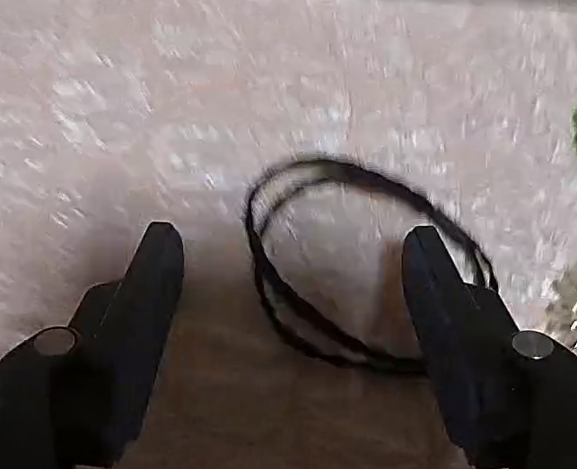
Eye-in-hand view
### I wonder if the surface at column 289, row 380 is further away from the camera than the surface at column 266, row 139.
Nope.

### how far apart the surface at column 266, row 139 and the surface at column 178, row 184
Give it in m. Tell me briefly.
Around 0.026 m.

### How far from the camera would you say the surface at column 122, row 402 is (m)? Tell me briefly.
0.079 m from the camera.

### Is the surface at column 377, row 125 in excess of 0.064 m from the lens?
Yep.

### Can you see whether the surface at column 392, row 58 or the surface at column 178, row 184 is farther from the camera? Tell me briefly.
The more distant is the surface at column 392, row 58.

